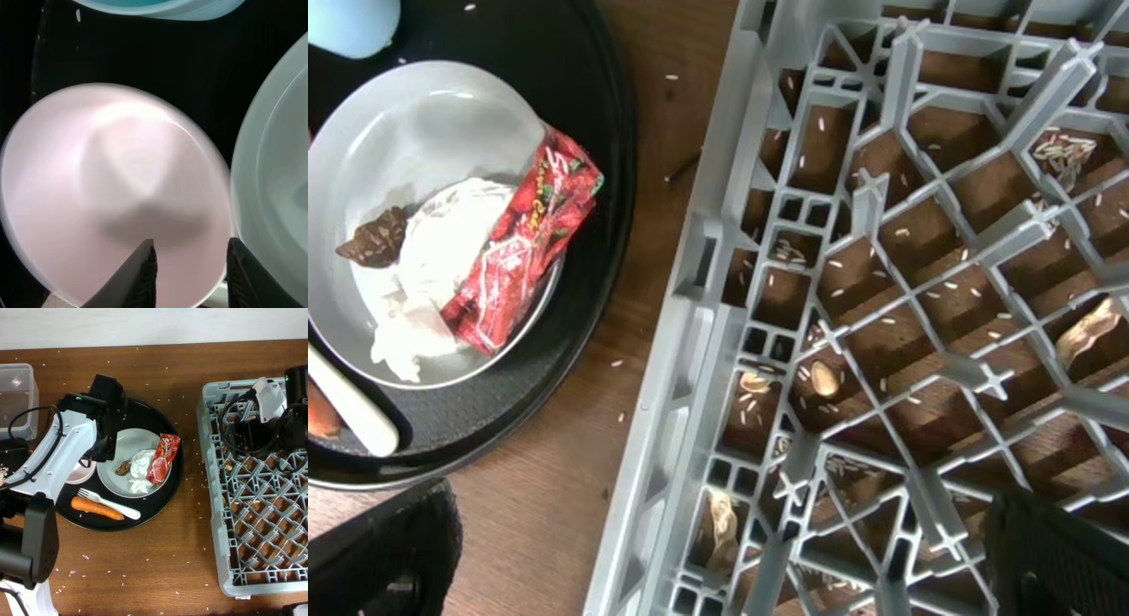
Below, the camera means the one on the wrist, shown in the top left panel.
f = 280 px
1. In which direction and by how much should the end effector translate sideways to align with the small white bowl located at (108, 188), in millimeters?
51 millimeters left
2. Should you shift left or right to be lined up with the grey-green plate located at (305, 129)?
Right
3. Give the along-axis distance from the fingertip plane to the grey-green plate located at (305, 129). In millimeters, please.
Roughly 64 millimeters
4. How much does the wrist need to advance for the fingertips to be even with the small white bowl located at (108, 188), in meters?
Roughly 0.072 meters
